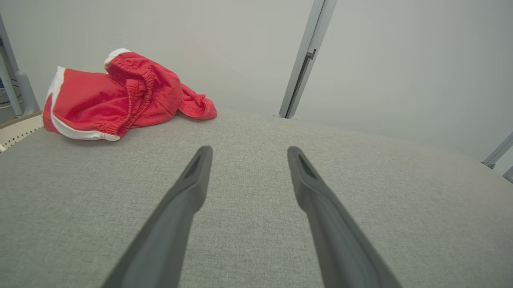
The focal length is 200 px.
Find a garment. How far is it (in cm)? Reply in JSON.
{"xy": [116, 95], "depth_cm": 30.6}
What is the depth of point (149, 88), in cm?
31.8
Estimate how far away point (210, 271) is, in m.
0.173
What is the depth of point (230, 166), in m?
0.283
